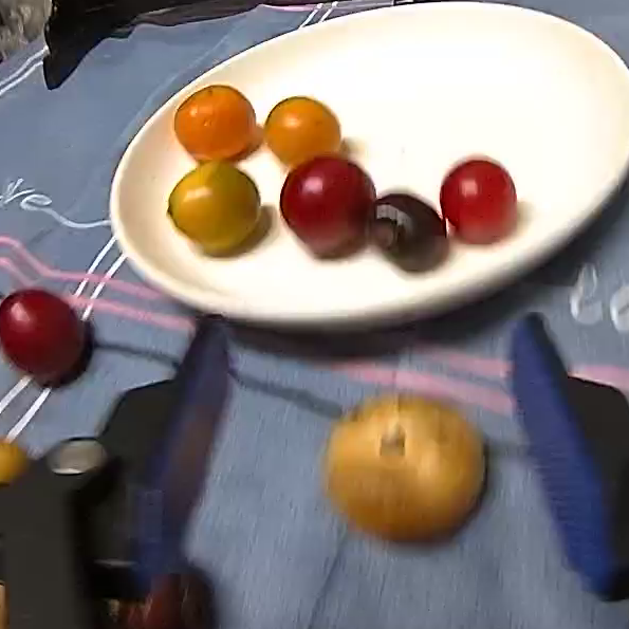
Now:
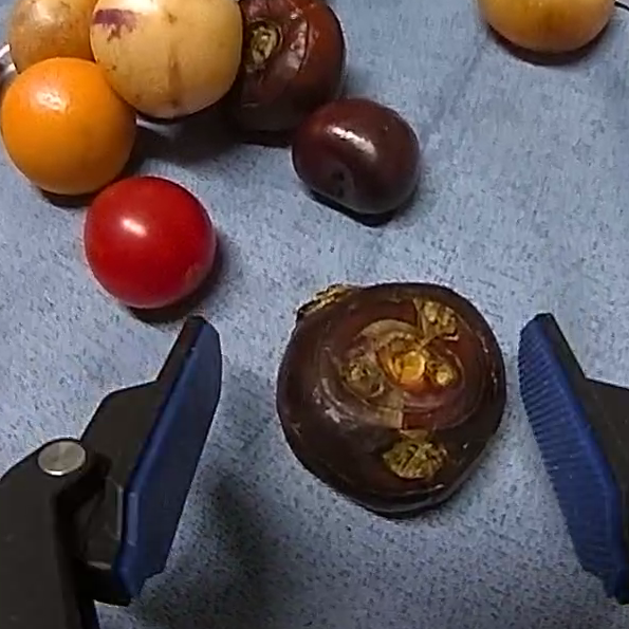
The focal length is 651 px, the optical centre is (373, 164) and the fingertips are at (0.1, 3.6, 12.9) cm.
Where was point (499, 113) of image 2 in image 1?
[360, 627]
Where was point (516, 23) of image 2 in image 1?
[371, 521]
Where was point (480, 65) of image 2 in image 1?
[342, 564]
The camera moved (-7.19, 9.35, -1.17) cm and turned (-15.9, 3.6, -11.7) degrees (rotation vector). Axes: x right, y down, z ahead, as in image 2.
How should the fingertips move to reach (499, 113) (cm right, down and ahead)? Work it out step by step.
Same point in image 1: (360, 627)
Lens distortion: too large to triangulate
Depth: about 18.6 cm
Right of the camera = (x - centre x) * depth / focal length = (499 - 373) * 18.6 / 651 = 3.6 cm
Down from the camera = (y - centre y) * depth / focal length = (113 - 164) * 18.6 / 651 = -1.5 cm
From the fingertips = (right, down, depth) - fingertips = (3.6, -1.5, 18.6) - (0.1, 3.6, 12.9) = (3.5, -5.1, 5.7) cm
Between the fingers? no
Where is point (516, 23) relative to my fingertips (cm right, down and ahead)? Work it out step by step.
Same point in image 1: (371, 521)
Lens distortion: too large to triangulate
Depth: about 19.3 cm
Right of the camera: about 4.4 cm
Down from the camera: about -4.3 cm
From the fingertips = (right, down, depth) - fingertips = (4.4, -4.3, 19.3) - (0.1, 3.6, 12.9) = (4.3, -7.9, 6.4) cm
Between the fingers? no
